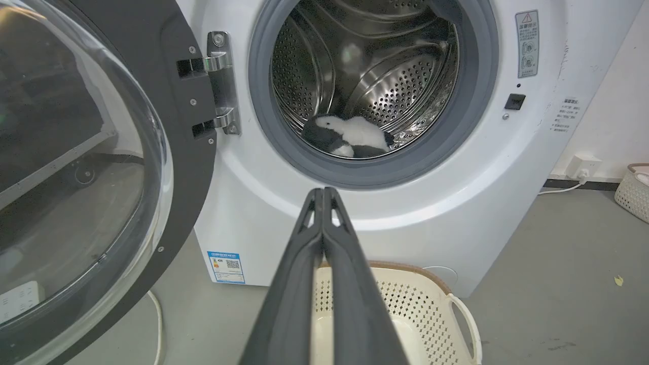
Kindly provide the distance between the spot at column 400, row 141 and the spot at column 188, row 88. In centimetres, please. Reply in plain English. Measured in 3D, the distance from the spot at column 400, row 141 to the spot at column 188, row 88 is 35.1 cm.
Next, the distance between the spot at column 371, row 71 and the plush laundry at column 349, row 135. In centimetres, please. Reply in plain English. distance from the spot at column 371, row 71 to the plush laundry at column 349, row 135 is roughly 11.9 cm
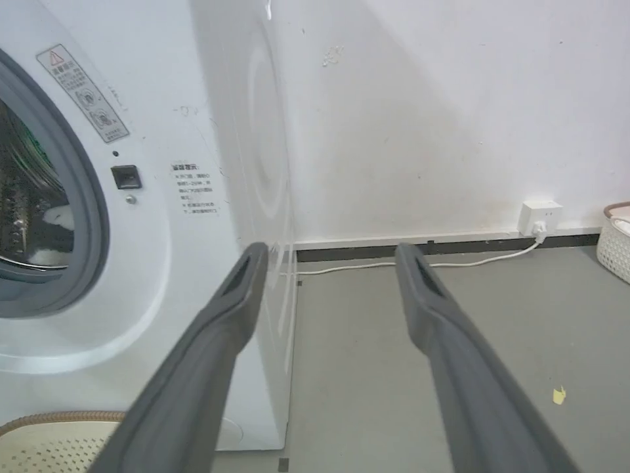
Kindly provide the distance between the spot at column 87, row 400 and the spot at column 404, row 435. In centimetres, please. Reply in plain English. Measured in 3D, the distance from the spot at column 87, row 400 to the spot at column 404, row 435 is 48.9 cm.
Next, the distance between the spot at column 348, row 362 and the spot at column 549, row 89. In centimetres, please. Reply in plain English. distance from the spot at column 348, row 362 to the spot at column 549, row 89 is roughly 77.2 cm
